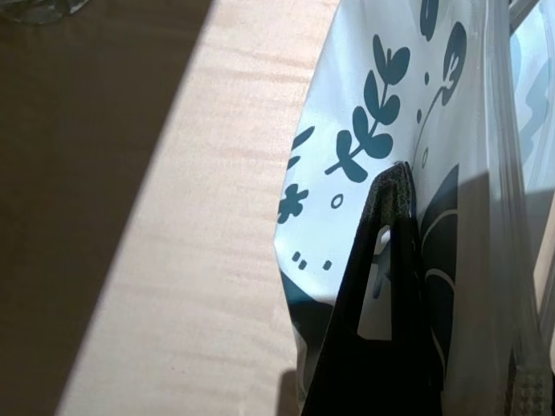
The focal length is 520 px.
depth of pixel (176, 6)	27.4 centimetres
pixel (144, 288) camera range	24.8 centimetres
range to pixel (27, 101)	28.2 centimetres
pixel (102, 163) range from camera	26.6 centimetres
